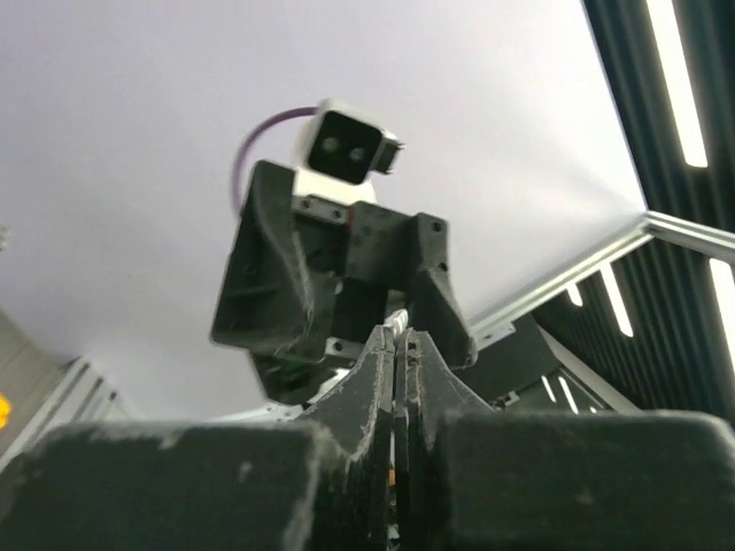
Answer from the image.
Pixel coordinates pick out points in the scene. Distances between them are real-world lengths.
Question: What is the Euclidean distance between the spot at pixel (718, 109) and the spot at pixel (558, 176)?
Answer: Approximately 1926 mm.

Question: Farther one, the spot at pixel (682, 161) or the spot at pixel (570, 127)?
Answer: My answer is the spot at pixel (682, 161).

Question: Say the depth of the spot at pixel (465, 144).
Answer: About 763 mm.

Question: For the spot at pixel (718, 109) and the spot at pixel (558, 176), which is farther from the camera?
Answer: The spot at pixel (718, 109) is the more distant one.

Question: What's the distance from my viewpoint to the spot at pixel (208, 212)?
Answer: 726 mm or so.

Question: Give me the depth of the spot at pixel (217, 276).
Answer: 756 mm, roughly.

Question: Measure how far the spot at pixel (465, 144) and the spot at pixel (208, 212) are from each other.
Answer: Close to 397 mm.

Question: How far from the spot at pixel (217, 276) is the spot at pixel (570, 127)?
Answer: I get 602 mm.

